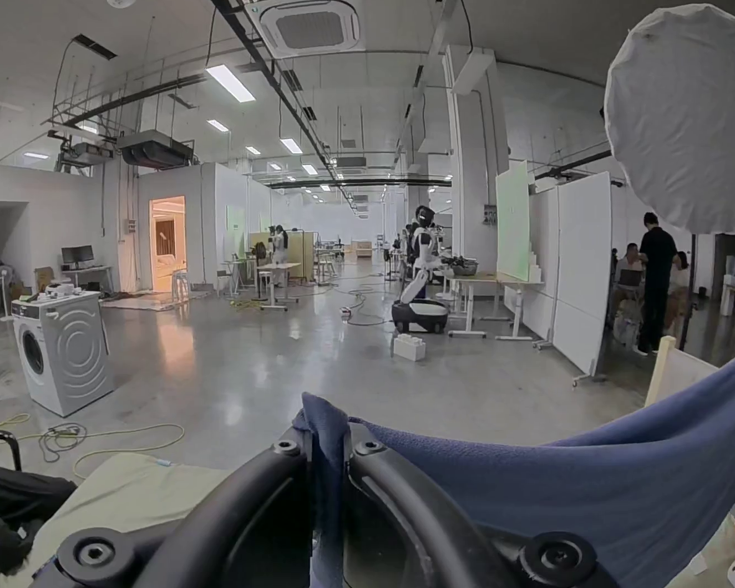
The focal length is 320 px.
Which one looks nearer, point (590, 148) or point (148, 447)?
point (148, 447)

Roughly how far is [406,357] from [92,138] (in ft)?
23.905

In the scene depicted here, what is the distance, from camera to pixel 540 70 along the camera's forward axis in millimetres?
5191

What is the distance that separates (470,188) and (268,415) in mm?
5087

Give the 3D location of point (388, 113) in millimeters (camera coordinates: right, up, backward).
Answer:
(591, 4292, -6777)

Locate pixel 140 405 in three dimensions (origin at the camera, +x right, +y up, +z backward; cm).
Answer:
(-171.3, -87.6, -189.8)

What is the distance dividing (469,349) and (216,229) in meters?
5.584

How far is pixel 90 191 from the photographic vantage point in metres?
5.106

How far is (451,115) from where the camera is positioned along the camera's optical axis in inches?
217.88

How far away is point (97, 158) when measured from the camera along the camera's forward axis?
479.5 centimetres

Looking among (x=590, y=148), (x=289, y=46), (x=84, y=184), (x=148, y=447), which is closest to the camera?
(x=148, y=447)

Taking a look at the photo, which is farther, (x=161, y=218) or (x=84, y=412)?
(x=161, y=218)

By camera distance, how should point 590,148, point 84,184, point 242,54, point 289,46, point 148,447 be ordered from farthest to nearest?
point 590,148, point 84,184, point 242,54, point 289,46, point 148,447

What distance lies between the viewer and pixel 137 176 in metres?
5.821

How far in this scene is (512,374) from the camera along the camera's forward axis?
2.688 metres

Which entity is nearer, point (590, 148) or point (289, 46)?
point (289, 46)

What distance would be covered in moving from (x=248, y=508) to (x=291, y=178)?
781.3 cm

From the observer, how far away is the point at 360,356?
3.230 m

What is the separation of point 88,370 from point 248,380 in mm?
1357

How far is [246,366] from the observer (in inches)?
111.04

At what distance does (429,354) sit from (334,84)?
19.830 ft

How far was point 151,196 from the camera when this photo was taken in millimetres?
5956

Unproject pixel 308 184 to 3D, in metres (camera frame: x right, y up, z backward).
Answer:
(-1.294, 2.453, -6.727)
